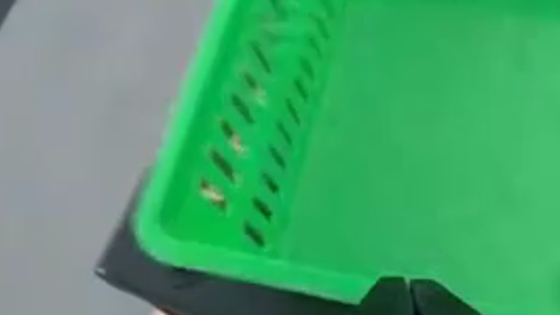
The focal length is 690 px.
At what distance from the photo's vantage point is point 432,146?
0.19 meters

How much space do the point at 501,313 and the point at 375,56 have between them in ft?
0.35

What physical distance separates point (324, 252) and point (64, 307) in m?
1.16

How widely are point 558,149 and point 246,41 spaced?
0.09 meters

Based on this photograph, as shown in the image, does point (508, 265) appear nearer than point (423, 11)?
Yes

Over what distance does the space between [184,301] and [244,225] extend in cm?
3.2

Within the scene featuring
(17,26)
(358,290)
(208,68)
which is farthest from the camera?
(17,26)

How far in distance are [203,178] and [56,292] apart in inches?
47.39

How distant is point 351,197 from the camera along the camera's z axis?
184 mm

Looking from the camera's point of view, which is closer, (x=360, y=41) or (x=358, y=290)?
(x=358, y=290)

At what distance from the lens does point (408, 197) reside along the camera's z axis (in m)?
0.18

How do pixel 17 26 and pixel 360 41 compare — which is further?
pixel 17 26

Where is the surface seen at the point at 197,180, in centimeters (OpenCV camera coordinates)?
(-1.6, 0.5, 14.3)

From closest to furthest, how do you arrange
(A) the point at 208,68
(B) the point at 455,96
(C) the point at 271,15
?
(A) the point at 208,68, (C) the point at 271,15, (B) the point at 455,96

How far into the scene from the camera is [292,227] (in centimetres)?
18.4

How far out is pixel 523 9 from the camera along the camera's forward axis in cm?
19.9

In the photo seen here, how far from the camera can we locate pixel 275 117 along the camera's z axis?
0.573ft

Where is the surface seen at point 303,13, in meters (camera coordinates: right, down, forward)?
(0.007, -0.038, 0.184)

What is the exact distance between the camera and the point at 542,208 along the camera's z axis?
0.17 meters

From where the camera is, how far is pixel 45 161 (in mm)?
1383

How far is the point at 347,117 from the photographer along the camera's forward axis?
195mm

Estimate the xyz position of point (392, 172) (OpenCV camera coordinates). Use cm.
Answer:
(3.1, 0.4, 18.5)

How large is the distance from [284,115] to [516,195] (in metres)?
0.07
